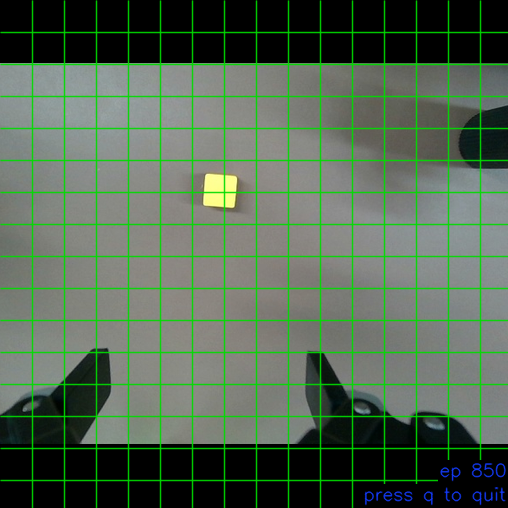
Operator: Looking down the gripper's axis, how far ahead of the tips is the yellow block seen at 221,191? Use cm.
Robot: The forward offset of the yellow block seen at 221,191 from the gripper's fingertips along the gripper's pointing direction is 37.2cm.
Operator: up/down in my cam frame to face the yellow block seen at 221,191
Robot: To point right at the yellow block seen at 221,191, the image-frame shift for the gripper is up.
